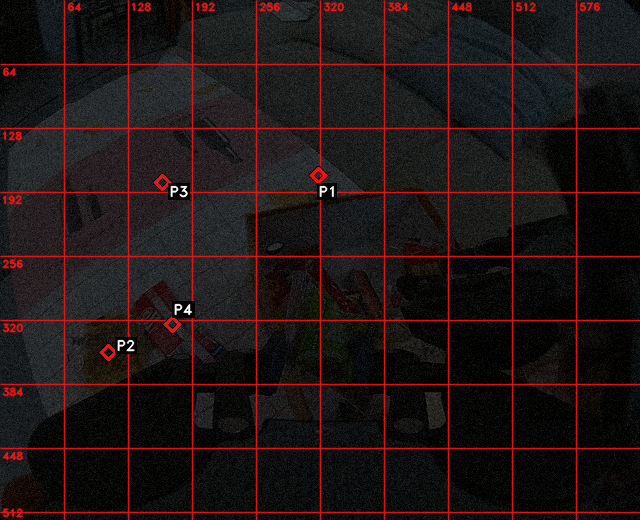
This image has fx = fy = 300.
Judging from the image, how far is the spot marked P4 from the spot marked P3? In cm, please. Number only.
26

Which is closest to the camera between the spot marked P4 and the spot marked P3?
spot marked P4

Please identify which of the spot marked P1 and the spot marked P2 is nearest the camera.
spot marked P2

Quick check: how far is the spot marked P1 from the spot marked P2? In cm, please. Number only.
41

